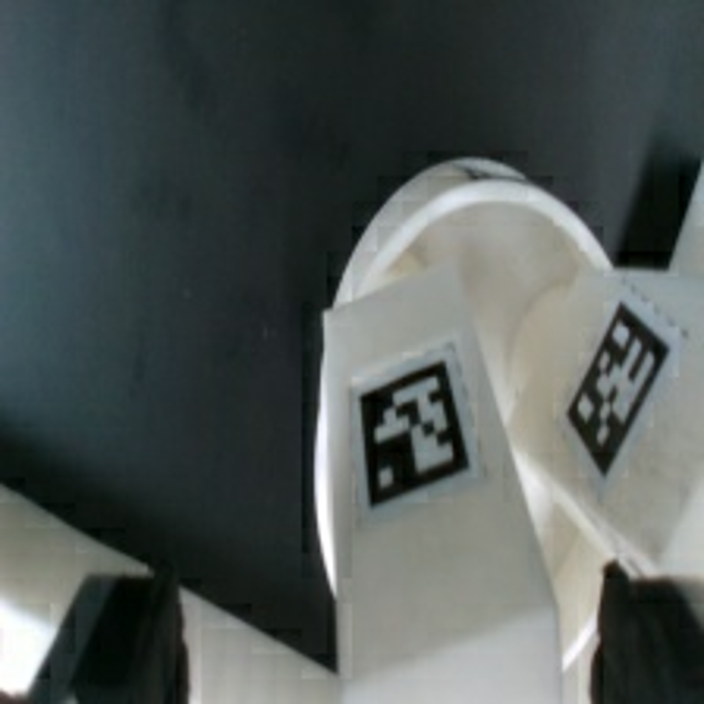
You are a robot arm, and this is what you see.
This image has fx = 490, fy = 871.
### Please report the distance between the lens and pixel (x=196, y=366). (in inches)
From where the picture was taken, pixel (x=196, y=366) is about 7.0 in away.

### dist pixel (x=29, y=86) to pixel (x=334, y=331)? (in inches)
Measured point to point, pixel (x=29, y=86) and pixel (x=334, y=331) are 4.5 in apart.

### From the camera, how far is pixel (x=444, y=271)? (in inches)
Pixel (x=444, y=271) appears at a camera distance of 5.1 in.

### Looking at this photo, what's the depth of pixel (x=23, y=359)? (in inches)
From the look of it, pixel (x=23, y=359) is 7.0 in from the camera.

### Tell me which of pixel (x=39, y=290) and pixel (x=334, y=331) sits nearer to the lens.
Looking at pixel (x=39, y=290) and pixel (x=334, y=331), what sits nearer the lens is pixel (x=334, y=331).

### Depth reading at pixel (x=561, y=95)? (in inches)
Pixel (x=561, y=95) lies at roughly 6.4 in from the camera.

### In the actual world, pixel (x=196, y=366) is how far from pixel (x=39, y=290)? (in inches)
Pixel (x=196, y=366) and pixel (x=39, y=290) are 2.2 in apart.

### Work out how far pixel (x=29, y=86) is from the camera's viewpoint. (in inches)
Pixel (x=29, y=86) appears at a camera distance of 6.3 in.

